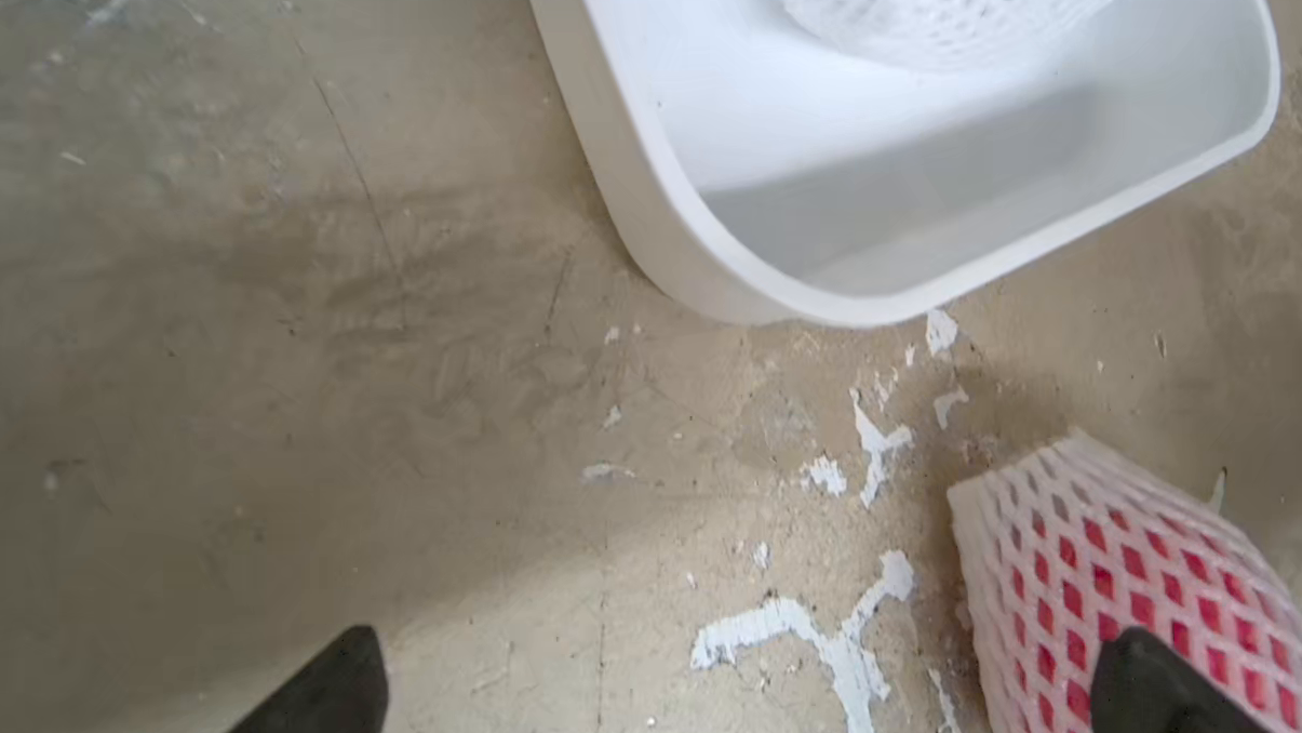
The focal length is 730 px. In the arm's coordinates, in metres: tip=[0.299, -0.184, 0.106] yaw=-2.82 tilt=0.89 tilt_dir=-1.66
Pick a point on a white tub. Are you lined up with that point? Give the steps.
White tub: pixel (827, 185)
Where the gripper would land if lowered vertically: (577, 606)
Error right in the image ≈ 0.071 m
Error up in the image ≈ 0.114 m
Image right, in the arm's axes = (cos(yaw), sin(yaw)) = (cos(-2.82), sin(-2.82)) = (-0.949, -0.316)
Image up, in the arm's axes = (-sin(yaw), cos(yaw)) = (0.316, -0.949)
Move = error right · image right + error up · image up = 0.071 · (-0.949, -0.316) + 0.114 · (0.316, -0.949) = (-0.031, -0.131) m
New position = tip + move = (0.299, -0.184) + (-0.031, -0.131) = (0.268, -0.315) m
Length of the move = √((-0.031)² + (-0.131)²) = 0.135 m
Lined up (within 0.02 m)? 0.135 ≥ 0.02, so no
